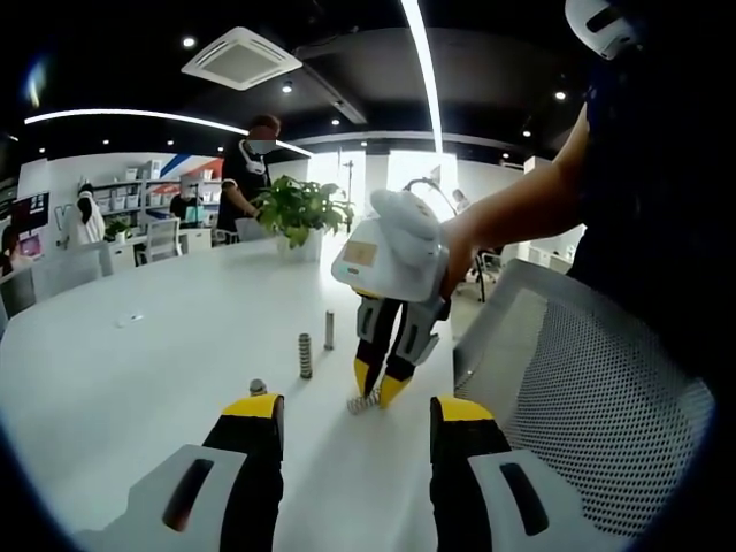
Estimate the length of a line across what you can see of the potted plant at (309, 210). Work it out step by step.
Actual span ~ 25.7 cm
Edges: (276, 233), (335, 194)
Span in pixels = sqrt((335 - 276)**2 + (233 - 194)**2) = 71 px
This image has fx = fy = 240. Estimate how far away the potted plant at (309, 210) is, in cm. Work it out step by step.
Distance from the camera = focal length * actual span / span in pixels = 240 * 25.7 / 71 = 86.9 cm
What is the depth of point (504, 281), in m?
0.309
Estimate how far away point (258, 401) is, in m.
0.092
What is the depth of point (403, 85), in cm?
270.2
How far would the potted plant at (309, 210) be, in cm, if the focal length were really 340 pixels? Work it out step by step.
Distance from the camera = focal length * actual span / span in pixels = 340 * 25.7 / 71 = 123.1 cm
